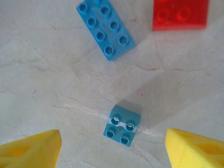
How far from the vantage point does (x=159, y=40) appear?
0.453ft

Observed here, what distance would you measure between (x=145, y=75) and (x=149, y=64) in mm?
13

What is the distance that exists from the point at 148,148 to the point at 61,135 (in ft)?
0.38

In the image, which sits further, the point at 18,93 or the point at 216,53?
the point at 18,93

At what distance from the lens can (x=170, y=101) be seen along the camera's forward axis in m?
0.14

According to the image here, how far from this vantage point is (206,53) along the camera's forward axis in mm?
129

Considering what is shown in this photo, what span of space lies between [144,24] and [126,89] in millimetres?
70

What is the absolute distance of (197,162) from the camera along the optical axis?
6.0 centimetres

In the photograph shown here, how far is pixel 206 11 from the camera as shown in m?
0.12

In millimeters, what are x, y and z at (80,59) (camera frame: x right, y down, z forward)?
(-36, -29, 164)

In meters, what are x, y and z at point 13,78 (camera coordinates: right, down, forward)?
(-0.139, -0.008, 0.195)

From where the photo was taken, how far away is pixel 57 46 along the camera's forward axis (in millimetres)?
169

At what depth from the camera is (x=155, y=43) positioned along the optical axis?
140 mm

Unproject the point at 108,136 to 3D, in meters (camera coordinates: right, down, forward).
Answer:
(-0.001, 0.055, 0.144)

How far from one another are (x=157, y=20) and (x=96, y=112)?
0.12 metres

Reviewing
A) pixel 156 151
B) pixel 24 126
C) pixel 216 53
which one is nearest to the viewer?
pixel 216 53

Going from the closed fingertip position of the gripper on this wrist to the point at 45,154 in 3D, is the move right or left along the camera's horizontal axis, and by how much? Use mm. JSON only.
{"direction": "left", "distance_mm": 36}

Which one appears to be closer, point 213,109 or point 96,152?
point 213,109

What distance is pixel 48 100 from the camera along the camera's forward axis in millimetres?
185

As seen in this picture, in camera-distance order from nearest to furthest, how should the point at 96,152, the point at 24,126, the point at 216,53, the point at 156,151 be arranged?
the point at 216,53 < the point at 156,151 < the point at 96,152 < the point at 24,126

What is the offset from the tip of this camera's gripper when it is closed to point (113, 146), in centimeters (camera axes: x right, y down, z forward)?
(0.3, 4.2, 7.7)

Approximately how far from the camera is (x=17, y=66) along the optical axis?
190 mm

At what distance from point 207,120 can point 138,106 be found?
0.229 feet

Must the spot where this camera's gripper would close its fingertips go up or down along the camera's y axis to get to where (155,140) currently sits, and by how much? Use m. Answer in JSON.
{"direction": "down", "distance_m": 0.029}

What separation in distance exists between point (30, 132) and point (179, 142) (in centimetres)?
20.5

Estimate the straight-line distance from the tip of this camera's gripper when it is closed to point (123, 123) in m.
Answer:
0.05

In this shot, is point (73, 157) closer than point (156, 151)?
No
